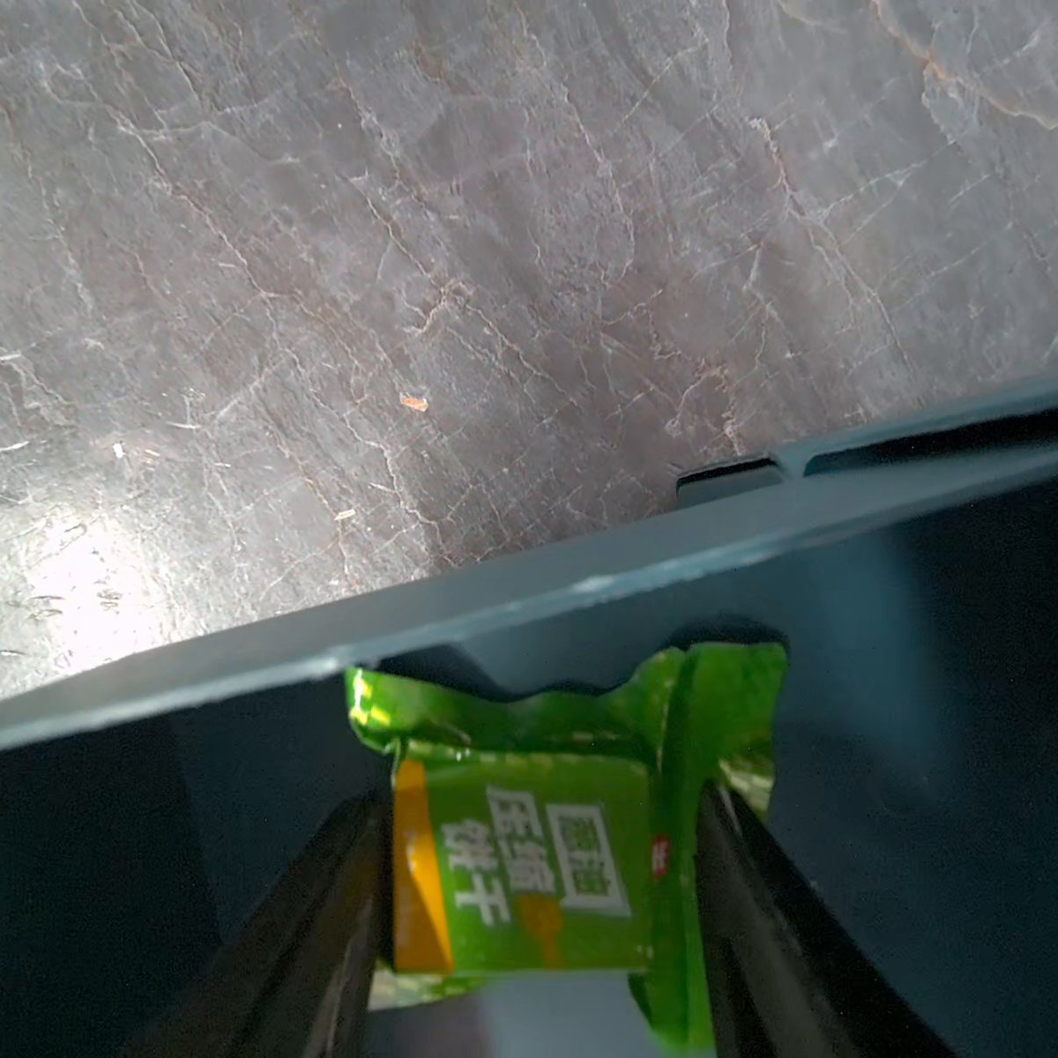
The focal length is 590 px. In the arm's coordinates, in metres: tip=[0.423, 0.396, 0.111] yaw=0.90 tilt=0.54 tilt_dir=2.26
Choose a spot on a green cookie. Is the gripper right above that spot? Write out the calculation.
Green cookie: at (518, 877)
Where the gripper would land: (532, 850)
Gap right in the image ≈ -0.003 m
Gap up in the image ≈ -0.002 m
Image right, in the arm's axes = (cos(yaw), sin(yaw)) = (cos(0.90), sin(0.90)) = (0.622, 0.783)
Image up, in the arm's axes = (-sin(yaw), cos(yaw)) = (-0.783, 0.622)
Move = gap right × image right + gap up × image up = -0.003 × (0.622, 0.783) + (-0.002) × (-0.783, 0.622) = (0.000, -0.004) m
New position = tip + move = (0.423, 0.396) + (0.000, -0.004) = (0.423, 0.392) m
Length of the move = √(0.000² + (-0.004)²) = 0.004 m
Lined up (within 0.02 m)? 0.004 < 0.02, so yes
